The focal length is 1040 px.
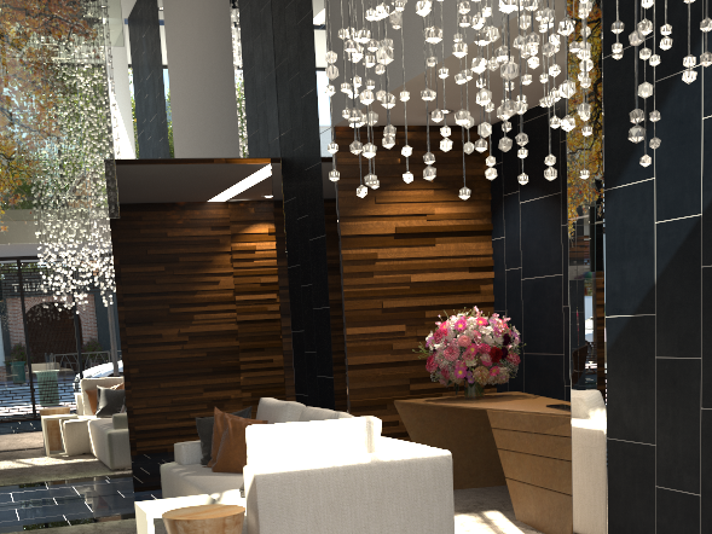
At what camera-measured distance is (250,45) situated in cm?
949

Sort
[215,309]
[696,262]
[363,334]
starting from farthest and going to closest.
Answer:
[215,309], [363,334], [696,262]

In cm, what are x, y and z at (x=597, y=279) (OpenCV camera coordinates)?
(111, 7, 496)

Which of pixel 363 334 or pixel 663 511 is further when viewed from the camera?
pixel 363 334

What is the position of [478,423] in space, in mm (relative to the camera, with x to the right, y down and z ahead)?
(950, 1199, 8075)

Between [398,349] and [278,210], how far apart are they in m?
2.04

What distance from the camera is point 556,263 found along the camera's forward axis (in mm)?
7735

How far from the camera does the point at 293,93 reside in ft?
29.9

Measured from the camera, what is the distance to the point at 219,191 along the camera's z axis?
1147cm

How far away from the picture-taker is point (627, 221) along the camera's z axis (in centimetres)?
475

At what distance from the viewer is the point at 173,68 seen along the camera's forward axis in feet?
30.3

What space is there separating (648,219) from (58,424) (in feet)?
18.7

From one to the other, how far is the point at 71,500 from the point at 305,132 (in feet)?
11.8

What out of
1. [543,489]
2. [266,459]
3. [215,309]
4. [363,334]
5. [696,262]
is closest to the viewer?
[696,262]

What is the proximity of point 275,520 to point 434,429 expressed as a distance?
3313mm

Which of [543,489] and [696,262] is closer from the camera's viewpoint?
[696,262]

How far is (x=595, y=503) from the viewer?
494 centimetres

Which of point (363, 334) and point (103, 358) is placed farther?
point (103, 358)

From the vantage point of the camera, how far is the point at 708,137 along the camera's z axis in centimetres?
427

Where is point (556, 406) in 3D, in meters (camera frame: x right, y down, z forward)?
(1.25, 0.86, 6.51)

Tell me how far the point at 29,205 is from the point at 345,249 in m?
2.36

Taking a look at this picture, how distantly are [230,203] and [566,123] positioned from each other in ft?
30.8

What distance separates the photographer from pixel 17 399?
8555mm
